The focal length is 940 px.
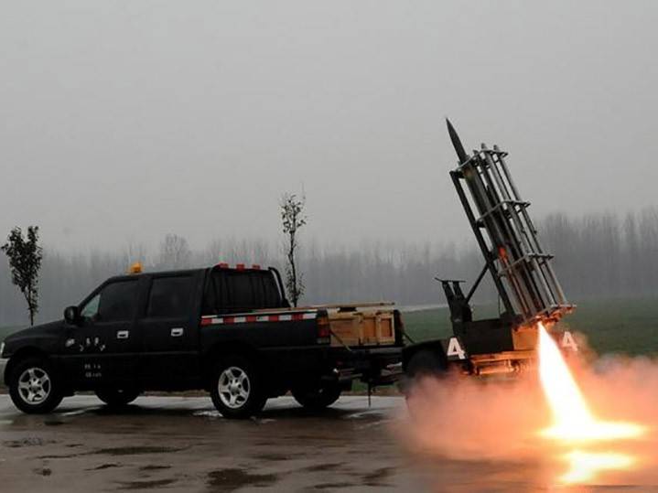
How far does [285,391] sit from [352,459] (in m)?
4.40

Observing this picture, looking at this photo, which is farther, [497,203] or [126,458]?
[497,203]

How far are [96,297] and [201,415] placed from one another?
8.14 feet

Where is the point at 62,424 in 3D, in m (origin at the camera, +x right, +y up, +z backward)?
(-3.69, -2.48, -12.99)

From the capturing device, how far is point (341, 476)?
8125mm

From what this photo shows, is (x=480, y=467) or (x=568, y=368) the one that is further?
(x=568, y=368)

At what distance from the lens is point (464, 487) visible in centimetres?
739

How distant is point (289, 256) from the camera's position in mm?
25831

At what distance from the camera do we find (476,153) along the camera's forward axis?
1249 centimetres

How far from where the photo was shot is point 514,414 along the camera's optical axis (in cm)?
1195

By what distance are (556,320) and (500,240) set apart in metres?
1.26

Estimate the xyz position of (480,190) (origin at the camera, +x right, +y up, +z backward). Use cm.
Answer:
(201, 74, -1237)

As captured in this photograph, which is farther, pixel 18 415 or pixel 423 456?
pixel 18 415

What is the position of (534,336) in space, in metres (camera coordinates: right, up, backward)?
(2.70, -1.18, -12.27)

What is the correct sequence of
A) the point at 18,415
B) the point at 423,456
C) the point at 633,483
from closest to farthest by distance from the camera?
the point at 633,483
the point at 423,456
the point at 18,415

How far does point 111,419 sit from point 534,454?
274 inches

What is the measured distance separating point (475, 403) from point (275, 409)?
12.0 feet

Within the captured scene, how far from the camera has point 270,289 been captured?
14909 mm

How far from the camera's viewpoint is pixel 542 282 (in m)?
11.9

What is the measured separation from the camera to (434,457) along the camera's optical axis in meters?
9.10

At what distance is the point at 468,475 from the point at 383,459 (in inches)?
48.5

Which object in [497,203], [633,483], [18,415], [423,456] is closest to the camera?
[633,483]

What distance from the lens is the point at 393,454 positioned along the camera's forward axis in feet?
30.8
